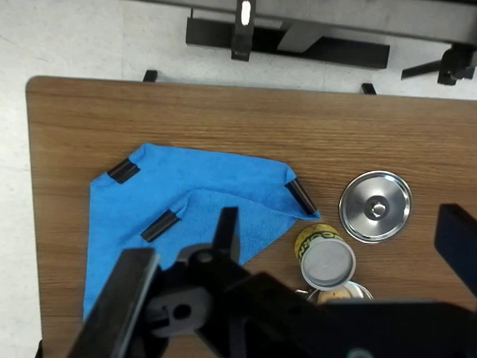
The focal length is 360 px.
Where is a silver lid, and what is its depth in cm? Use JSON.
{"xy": [376, 200], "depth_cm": 48.1}
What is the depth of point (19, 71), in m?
1.193
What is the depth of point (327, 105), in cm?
47.0
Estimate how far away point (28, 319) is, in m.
1.371
